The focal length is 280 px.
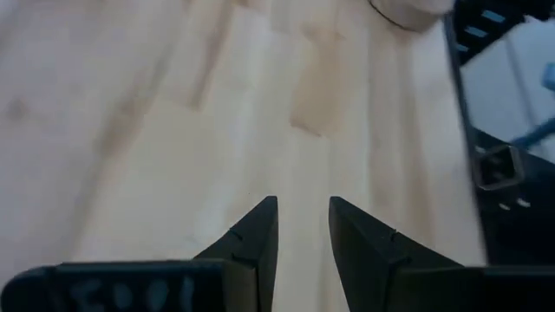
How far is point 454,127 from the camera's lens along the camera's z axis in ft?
1.189

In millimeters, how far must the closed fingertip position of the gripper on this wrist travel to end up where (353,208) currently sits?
22

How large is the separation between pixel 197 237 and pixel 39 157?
13.1 centimetres

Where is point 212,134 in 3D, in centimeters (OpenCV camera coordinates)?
(-6.2, -2.2, 25.6)

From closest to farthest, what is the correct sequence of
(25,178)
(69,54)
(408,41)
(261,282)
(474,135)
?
1. (261,282)
2. (25,178)
3. (69,54)
4. (474,135)
5. (408,41)

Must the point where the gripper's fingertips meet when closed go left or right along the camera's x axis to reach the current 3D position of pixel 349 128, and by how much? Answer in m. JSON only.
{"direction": "right", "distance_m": 0.067}

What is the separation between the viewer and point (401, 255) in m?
0.062

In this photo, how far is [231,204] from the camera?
239mm

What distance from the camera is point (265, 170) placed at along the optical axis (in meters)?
0.260

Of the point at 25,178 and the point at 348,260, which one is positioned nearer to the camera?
the point at 348,260

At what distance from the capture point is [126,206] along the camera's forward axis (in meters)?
0.213

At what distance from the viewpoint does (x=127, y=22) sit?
10.76 inches

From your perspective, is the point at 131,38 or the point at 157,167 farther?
the point at 131,38

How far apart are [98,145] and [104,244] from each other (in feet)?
0.259

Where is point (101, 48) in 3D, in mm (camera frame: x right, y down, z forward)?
(-163, -100, 254)

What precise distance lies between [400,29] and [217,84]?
0.977 ft

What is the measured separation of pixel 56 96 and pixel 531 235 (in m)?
0.504

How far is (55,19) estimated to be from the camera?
0.826ft

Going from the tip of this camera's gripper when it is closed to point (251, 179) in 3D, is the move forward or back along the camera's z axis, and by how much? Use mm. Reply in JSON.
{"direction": "forward", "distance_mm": 143}

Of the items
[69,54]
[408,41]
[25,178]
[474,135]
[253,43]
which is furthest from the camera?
[408,41]

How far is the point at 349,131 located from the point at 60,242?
0.271 metres

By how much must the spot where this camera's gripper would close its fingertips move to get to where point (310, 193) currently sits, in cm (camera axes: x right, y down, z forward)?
(1.9, 1.4, 15.6)

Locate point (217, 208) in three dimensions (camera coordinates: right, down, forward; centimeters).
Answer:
(-5.2, 4.2, 23.4)

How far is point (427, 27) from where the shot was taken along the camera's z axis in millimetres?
424

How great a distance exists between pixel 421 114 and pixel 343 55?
12.4cm

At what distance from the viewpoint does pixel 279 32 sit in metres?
0.332

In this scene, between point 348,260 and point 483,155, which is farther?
point 483,155
